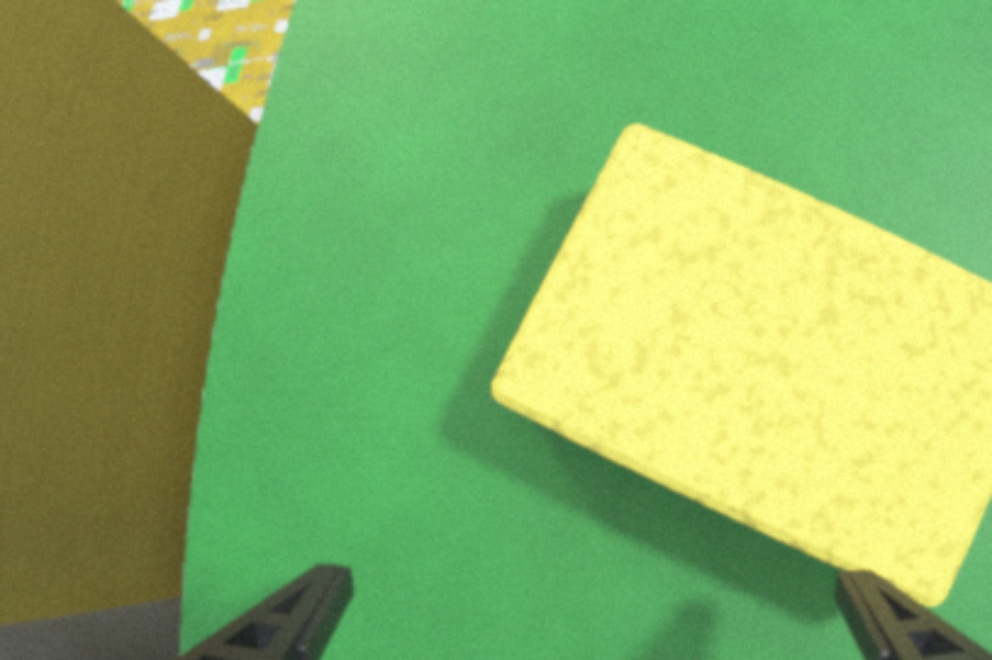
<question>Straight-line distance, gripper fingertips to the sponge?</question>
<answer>Around 0.057 m, I'd say.</answer>
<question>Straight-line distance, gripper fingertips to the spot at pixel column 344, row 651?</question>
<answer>Around 0.090 m, I'd say.</answer>
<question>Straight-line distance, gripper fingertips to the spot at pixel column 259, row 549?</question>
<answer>Around 0.108 m, I'd say.</answer>
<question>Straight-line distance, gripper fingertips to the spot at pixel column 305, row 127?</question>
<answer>Around 0.158 m, I'd say.</answer>
